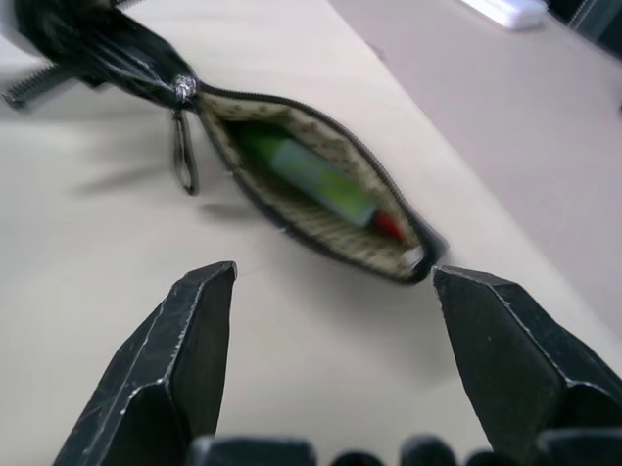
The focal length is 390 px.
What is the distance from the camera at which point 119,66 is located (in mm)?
202

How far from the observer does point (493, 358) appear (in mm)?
75

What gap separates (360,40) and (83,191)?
0.365 m

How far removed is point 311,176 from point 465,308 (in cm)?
14.1

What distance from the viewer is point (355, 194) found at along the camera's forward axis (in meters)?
0.209

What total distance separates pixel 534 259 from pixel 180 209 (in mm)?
253

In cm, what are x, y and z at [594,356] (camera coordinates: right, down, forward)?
(4.6, 2.0, 6.2)

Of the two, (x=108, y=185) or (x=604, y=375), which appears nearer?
(x=604, y=375)

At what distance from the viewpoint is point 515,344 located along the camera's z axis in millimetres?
68

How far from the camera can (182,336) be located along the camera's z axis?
0.208 ft

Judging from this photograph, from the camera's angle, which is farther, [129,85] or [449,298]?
[129,85]

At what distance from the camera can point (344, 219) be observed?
8.31 inches

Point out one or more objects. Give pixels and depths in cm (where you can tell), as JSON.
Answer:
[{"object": "pull cord", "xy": [182, 155]}, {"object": "highlighter", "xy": [312, 174], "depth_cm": 21.5}, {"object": "red marker", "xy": [390, 226]}]

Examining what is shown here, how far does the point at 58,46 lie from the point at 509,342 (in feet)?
0.794

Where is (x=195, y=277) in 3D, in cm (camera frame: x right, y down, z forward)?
(-2.5, 0.9, 8.2)

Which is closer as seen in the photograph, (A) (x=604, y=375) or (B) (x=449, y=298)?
(A) (x=604, y=375)

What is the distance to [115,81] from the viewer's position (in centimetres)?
21.1

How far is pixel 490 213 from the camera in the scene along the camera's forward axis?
307 mm
